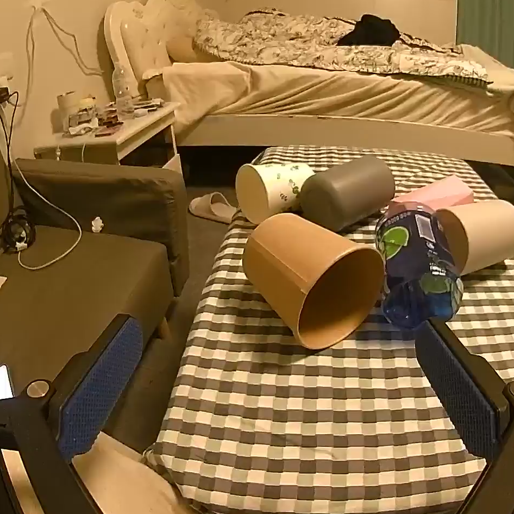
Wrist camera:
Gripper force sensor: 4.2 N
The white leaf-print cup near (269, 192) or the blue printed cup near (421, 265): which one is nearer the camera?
blue printed cup
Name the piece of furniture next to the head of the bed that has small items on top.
A nightstand is next to the head of the bed.
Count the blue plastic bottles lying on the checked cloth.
One bottle
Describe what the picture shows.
A gripper faces a checked surface holding several toppled cups and a blue bottle, with a sofa, a nightstand and a bed around it.
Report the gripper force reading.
4.2 N
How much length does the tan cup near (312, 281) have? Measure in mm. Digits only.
115
